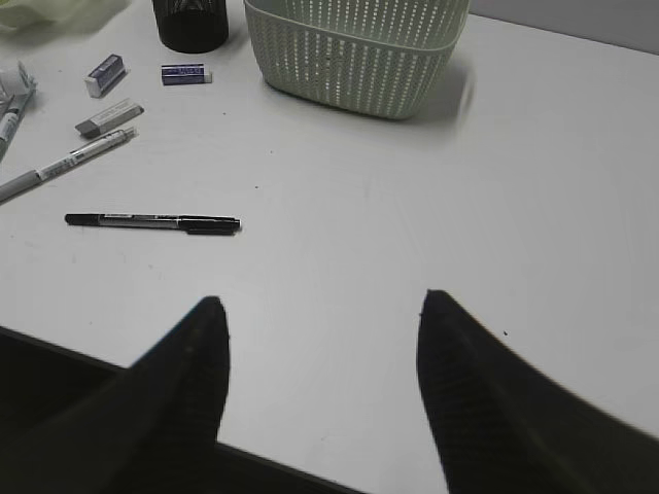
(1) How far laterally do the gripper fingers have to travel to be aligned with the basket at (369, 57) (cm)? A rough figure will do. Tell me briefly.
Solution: Probably 4 centimetres right.
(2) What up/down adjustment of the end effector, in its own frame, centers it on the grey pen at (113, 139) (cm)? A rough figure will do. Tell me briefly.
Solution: Go 4 centimetres down.
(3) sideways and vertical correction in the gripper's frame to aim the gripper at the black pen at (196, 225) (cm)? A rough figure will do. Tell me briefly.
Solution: Move the gripper 10 centimetres left and 9 centimetres down.
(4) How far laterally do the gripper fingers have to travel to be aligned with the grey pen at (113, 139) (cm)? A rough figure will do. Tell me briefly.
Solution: Probably 19 centimetres left.
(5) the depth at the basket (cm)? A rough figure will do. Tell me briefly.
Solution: The depth is 45 centimetres.
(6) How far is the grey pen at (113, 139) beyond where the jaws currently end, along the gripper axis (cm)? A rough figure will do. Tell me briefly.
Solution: 35 centimetres.
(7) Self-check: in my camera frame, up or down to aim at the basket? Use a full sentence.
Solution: It has to go up to point at the basket.
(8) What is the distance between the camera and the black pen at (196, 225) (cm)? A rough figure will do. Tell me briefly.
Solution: About 41 centimetres from the camera.
